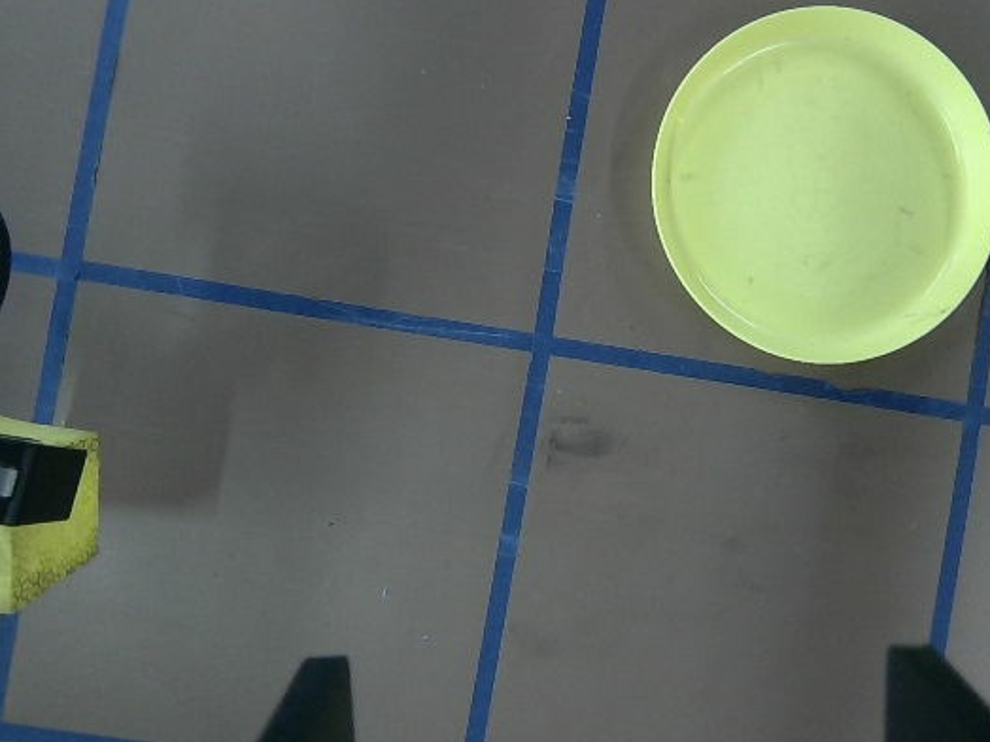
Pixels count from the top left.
**Sliding the yellow plate at 826,167 straight sideways out of the frame, which way is the longer trip, left or right?**
left

**To keep the yellow plate at 826,167 in view, which half of the photo should you cover, the left or right?**
left

